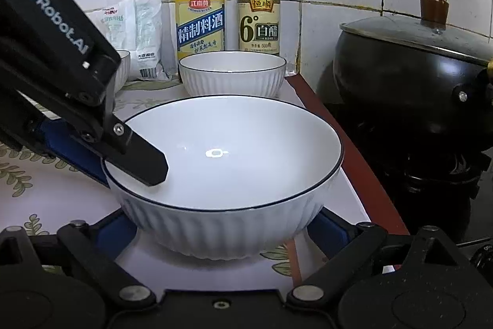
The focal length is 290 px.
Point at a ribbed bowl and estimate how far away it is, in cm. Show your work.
Location: (265, 72)
Edges: (180, 73), (284, 74)
Span in pixels = sqrt((284 - 180)^2 + (74 - 73)^2) = 104 px
Real span ≈ 10.7 cm
Depth = focal length * real span / span in pixels = 290 * 10.7 / 104 = 29.8 cm
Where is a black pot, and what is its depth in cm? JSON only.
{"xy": [423, 78], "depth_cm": 21.7}
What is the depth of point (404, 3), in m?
0.418
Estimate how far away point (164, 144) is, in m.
0.167
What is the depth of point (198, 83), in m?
0.288
